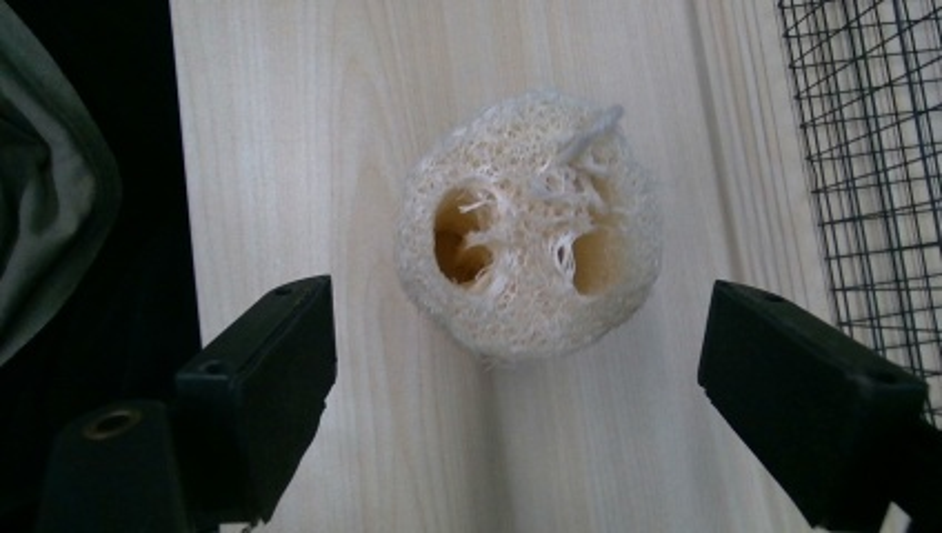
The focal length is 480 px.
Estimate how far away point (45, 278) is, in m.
0.261
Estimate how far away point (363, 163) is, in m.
0.187
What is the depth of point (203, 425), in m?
0.064
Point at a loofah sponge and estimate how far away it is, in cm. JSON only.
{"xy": [527, 249], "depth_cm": 11.0}
